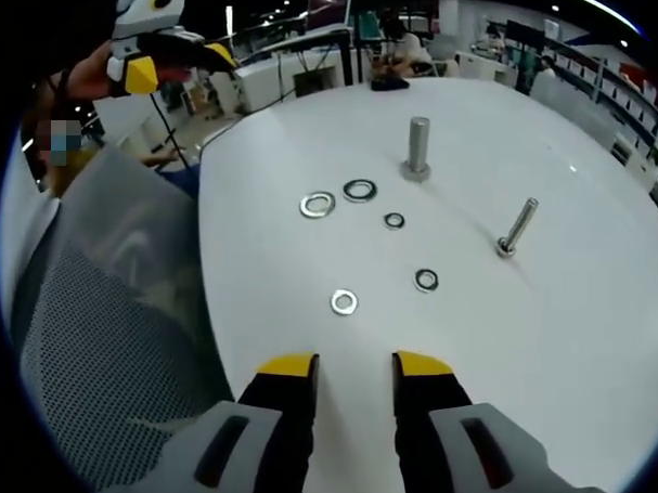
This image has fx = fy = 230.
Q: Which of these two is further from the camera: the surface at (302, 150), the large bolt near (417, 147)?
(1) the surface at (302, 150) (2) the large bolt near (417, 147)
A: (1)
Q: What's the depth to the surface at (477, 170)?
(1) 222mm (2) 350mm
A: (1)
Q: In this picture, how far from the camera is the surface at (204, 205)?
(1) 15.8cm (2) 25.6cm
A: (2)
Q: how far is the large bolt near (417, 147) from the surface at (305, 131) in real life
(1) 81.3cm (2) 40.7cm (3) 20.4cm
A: (3)
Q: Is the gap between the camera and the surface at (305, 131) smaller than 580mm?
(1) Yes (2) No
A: (1)
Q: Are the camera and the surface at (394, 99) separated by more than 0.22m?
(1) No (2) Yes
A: (2)
